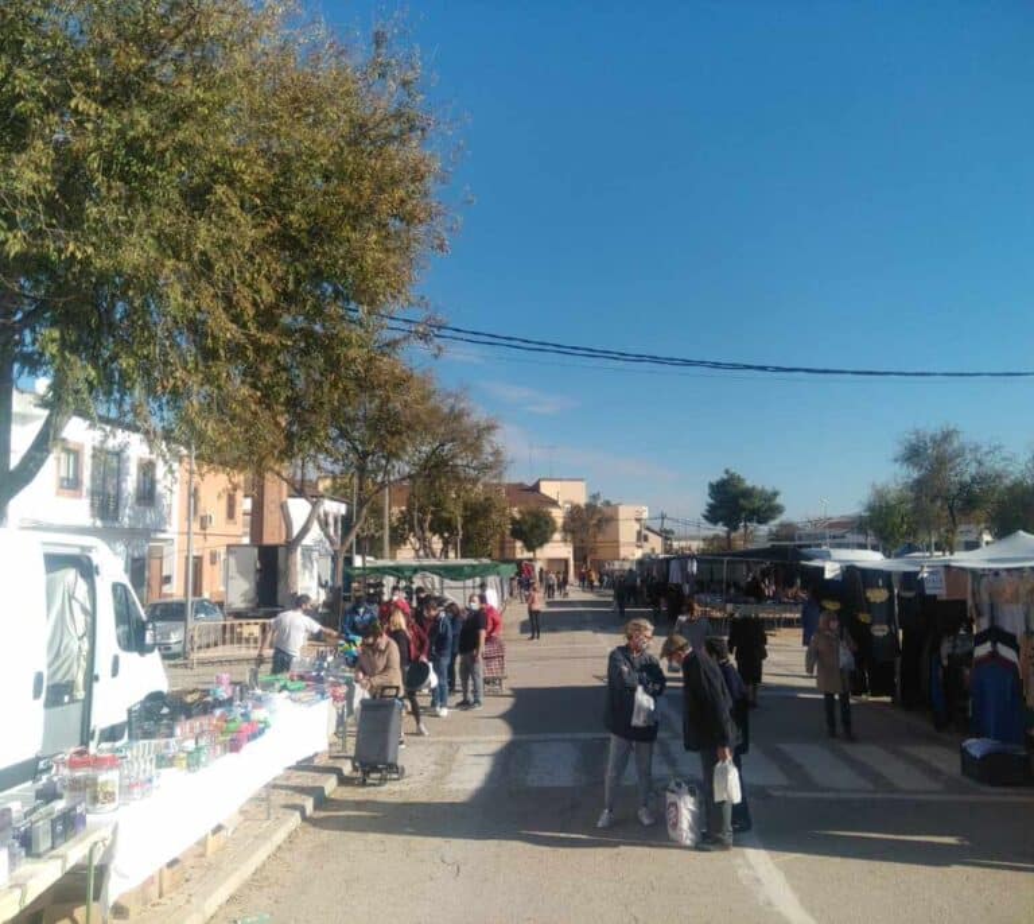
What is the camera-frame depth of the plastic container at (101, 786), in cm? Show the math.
Edges: (105, 753), (102, 811)
Real size parallel to the image plane ≈ 32.4 cm
Size in the image = √((105 - 102)² + (811 - 753)²) = 58 px
Focal length ≈ 1040 px
Distance from the camera = focal length × real size / size in the image = 1040 × 32.4 / 58 = 581.0 cm
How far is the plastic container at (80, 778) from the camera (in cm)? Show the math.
Edges: (78, 751), (78, 801)
Real size parallel to the image plane ≈ 27.3 cm
Size in the image = 801 - 751 = 50 px
Distance from the camera = focal length × real size / size in the image = 1040 × 27.3 / 50 = 567.8 cm
